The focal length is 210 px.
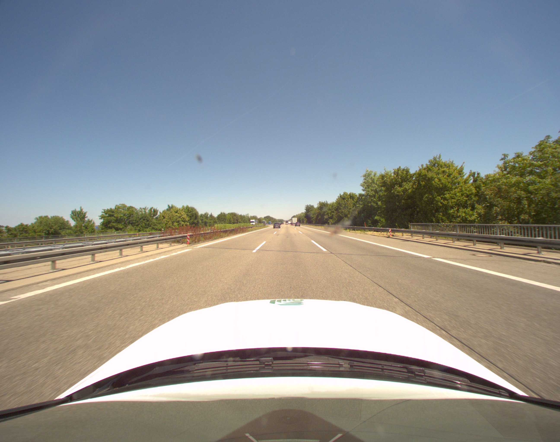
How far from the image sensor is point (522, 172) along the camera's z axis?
12823 mm

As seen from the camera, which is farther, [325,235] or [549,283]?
[325,235]

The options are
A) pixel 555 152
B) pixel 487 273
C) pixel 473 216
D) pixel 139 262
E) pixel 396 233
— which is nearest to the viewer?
pixel 487 273

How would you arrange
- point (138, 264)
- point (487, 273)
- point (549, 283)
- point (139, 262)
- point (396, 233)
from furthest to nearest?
point (396, 233) → point (139, 262) → point (138, 264) → point (487, 273) → point (549, 283)

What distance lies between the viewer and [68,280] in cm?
568

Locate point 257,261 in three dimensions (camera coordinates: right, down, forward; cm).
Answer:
(-99, 155, 782)

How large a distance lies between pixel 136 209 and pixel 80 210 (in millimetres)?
19329

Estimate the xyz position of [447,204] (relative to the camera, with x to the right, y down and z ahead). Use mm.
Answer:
(14036, -1330, 17936)

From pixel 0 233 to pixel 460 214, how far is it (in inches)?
3469

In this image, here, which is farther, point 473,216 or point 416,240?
point 473,216

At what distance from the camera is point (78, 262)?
26.0 feet

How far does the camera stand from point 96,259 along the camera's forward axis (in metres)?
8.28

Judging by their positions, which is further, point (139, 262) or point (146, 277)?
point (139, 262)

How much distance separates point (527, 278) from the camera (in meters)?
5.14

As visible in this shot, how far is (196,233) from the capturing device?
50.1ft

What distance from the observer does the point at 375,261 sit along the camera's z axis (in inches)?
302

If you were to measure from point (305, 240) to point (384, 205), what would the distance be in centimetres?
1882

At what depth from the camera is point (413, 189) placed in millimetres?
21048

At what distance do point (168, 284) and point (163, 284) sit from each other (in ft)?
0.36

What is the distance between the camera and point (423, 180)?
19.7 metres

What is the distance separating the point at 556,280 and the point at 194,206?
76.7m

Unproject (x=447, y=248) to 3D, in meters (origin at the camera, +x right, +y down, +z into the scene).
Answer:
(8.21, 1.44, 10.52)

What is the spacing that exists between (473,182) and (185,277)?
23.4 m
